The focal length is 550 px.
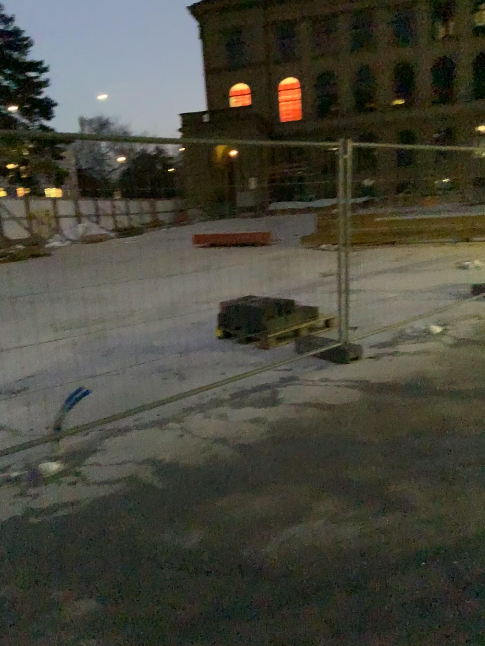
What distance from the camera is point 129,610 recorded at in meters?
2.09

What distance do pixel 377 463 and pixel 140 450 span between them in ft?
4.70

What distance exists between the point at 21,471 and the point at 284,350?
224 centimetres

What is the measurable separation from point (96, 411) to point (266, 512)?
1.76 meters

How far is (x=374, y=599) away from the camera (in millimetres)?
2084

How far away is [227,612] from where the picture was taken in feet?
6.75

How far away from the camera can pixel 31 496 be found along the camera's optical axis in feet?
9.58

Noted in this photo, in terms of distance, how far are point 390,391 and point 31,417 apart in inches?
106

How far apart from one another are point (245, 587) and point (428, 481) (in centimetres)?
123

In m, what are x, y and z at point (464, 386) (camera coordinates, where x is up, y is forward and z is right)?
(-0.49, 4.22, 1.72)

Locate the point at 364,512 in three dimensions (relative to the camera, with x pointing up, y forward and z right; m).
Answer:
(-0.92, 2.65, 0.59)

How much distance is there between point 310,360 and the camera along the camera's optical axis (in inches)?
187

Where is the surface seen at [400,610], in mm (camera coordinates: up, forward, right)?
(-1065, 2032, 585)

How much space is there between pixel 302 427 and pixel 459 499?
116 cm

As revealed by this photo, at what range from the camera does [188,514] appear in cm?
270

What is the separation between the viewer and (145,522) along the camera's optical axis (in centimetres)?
266

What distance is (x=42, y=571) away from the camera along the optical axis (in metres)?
2.34

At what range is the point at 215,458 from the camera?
3261 mm
